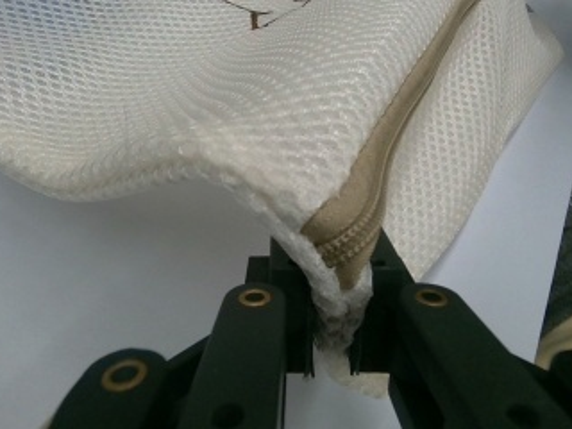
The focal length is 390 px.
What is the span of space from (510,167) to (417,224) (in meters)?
0.128

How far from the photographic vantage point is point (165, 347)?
5.48 inches

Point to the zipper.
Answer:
[381,161]

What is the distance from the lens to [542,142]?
24.0 cm

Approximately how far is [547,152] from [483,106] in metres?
0.103

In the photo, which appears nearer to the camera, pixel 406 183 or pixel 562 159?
pixel 406 183

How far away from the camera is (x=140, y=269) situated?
15.6 cm

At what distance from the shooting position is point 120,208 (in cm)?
17.0

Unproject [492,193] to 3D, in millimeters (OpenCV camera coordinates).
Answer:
(110, -11, 208)

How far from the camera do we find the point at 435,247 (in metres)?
0.135

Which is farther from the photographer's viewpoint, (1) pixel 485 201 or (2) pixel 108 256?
(1) pixel 485 201

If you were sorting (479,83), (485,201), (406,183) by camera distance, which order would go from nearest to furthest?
(406,183), (479,83), (485,201)

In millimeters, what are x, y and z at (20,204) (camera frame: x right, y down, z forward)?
(-114, -4, 164)

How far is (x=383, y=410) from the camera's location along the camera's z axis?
137mm

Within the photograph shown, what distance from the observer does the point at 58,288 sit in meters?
0.146

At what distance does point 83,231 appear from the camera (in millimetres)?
161

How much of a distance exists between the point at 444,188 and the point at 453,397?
0.341 ft
